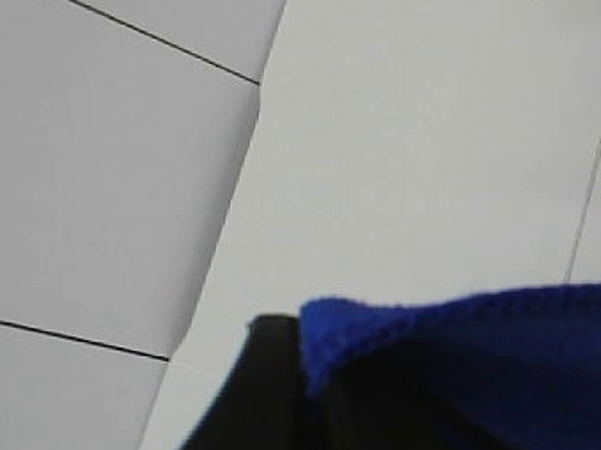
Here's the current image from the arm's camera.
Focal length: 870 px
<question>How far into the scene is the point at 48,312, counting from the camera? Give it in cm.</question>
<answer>about 107.6 cm</answer>
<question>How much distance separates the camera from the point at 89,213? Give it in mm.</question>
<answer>about 1094 mm</answer>
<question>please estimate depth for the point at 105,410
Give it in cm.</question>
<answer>about 113.0 cm</answer>
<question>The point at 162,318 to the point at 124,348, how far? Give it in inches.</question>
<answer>about 2.4 in</answer>
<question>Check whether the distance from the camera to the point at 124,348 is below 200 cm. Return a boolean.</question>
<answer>true</answer>
